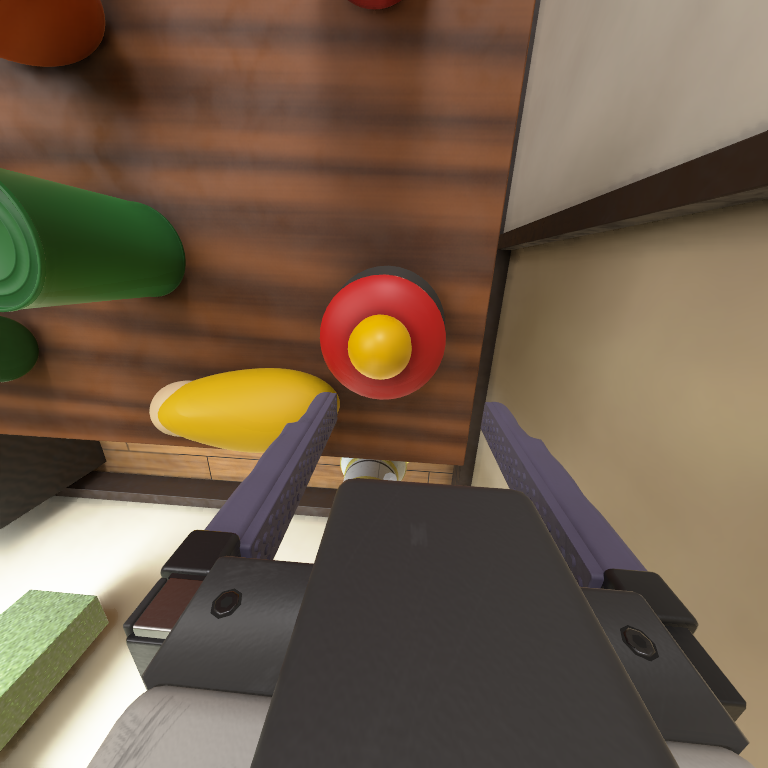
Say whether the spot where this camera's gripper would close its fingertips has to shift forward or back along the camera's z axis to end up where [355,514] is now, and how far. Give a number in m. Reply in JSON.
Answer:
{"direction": "back", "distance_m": 0.126}

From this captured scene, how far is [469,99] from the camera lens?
24.3 centimetres

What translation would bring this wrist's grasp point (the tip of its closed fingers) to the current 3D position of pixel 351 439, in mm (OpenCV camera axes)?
(-54, 52, 195)

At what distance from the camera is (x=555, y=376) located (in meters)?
0.585

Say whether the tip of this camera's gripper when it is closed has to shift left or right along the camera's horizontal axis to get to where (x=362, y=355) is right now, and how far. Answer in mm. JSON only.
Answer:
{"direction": "left", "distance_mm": 28}

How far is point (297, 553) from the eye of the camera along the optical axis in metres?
1.107

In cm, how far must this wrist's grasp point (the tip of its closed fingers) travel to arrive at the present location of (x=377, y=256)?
18.5

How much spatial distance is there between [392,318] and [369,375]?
0.042 m

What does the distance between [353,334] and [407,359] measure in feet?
0.132

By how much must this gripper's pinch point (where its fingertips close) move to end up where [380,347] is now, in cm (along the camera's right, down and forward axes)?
(-1.6, -3.8, 2.1)

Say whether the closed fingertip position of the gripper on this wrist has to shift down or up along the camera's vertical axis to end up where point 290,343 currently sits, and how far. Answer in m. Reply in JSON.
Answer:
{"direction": "up", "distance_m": 0.059}

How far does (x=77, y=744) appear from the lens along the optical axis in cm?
65.2

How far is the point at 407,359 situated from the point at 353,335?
40 millimetres

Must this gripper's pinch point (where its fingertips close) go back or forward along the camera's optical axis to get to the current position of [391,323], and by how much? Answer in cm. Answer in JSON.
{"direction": "forward", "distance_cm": 2.8}

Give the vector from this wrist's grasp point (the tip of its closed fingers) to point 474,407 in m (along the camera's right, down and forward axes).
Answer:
(0.304, 0.068, 0.883)

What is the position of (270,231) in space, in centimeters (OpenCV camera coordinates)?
(-10.9, -14.7, 28.7)

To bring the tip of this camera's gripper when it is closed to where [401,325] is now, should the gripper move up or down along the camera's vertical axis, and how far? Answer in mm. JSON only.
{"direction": "up", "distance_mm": 54}

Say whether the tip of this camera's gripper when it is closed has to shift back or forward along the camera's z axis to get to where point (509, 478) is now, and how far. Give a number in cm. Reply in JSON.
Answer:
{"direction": "back", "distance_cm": 4.7}

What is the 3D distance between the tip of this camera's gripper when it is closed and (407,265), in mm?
179

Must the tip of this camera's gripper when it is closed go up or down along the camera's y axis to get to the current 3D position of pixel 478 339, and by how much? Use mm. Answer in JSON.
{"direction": "up", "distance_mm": 61}
